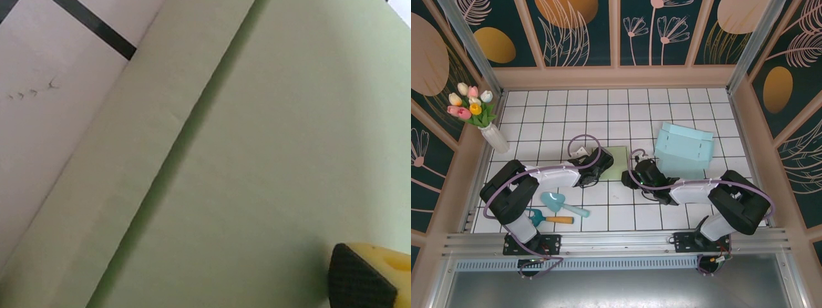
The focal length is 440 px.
Going by the hand-eye camera, the hand must shift toward the card at <294, 168> up.
The sideways correction needed to align the end effector with the card at <294, 168> is 1.1 inches right.
The z-distance from the camera to the card at <294, 168> is 3.5 inches.
